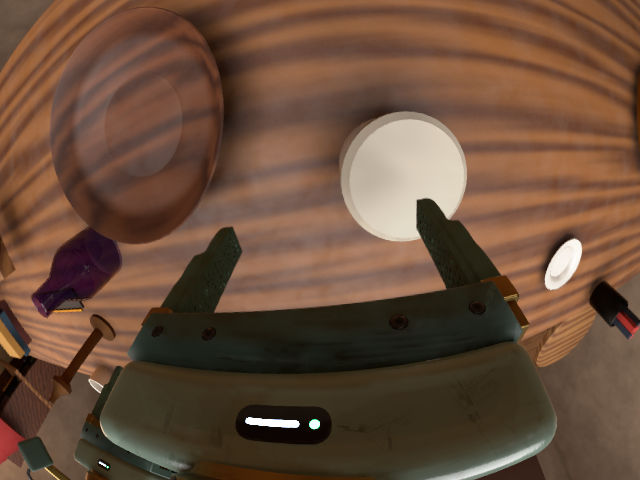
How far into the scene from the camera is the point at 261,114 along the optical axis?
0.779 feet

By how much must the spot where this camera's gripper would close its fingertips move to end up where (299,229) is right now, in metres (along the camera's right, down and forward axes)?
(-0.026, -0.004, 0.142)

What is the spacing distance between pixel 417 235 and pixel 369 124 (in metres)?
0.099

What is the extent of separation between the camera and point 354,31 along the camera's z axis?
0.198 metres

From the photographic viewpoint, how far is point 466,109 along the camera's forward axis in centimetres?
22.9

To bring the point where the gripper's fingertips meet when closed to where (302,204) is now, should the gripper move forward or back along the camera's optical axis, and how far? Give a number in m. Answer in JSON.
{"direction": "forward", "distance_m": 0.129}

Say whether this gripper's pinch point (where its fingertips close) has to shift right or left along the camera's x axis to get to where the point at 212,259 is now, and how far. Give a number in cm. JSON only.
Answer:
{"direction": "left", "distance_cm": 5.8}

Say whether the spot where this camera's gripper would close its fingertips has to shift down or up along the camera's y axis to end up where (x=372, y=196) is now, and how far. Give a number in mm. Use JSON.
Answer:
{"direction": "up", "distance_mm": 25}

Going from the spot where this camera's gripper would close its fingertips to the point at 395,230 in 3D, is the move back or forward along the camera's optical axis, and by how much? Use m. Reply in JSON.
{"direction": "forward", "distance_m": 0.053}

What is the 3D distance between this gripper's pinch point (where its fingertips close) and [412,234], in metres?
0.093

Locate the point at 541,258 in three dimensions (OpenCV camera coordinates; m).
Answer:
(0.365, 0.031, 0.315)

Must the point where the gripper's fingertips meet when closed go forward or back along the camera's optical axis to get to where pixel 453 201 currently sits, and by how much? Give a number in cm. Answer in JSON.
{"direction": "forward", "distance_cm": 4.1}

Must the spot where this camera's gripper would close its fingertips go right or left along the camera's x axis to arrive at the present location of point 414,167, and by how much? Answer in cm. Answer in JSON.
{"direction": "right", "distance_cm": 7.0}

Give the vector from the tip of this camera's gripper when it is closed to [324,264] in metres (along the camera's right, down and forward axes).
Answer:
(0.003, 0.038, 0.162)

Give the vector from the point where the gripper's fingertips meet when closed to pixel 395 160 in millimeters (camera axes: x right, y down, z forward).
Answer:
(54, -51, 28)

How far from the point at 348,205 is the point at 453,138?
101 mm

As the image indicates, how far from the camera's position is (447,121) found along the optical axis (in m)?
0.237

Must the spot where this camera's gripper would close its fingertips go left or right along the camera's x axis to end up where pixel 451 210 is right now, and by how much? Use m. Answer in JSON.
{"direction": "right", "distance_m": 0.108}

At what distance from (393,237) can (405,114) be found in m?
0.100

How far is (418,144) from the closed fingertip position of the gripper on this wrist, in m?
0.098
